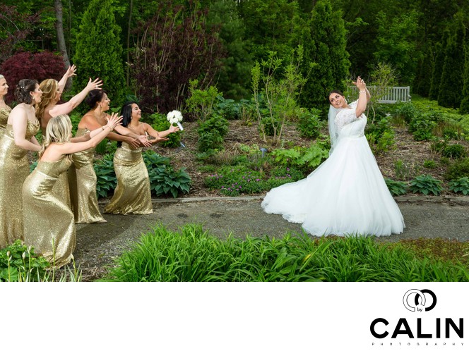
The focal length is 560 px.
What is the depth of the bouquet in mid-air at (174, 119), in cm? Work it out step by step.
Edges: (180, 111), (180, 130)
Physical size: about 27.2 cm
Size in pixels = 130 - 111 = 19 px
Distance from the camera = focal length * physical size / size in pixels = 560 * 27.2 / 19 = 801.7 cm
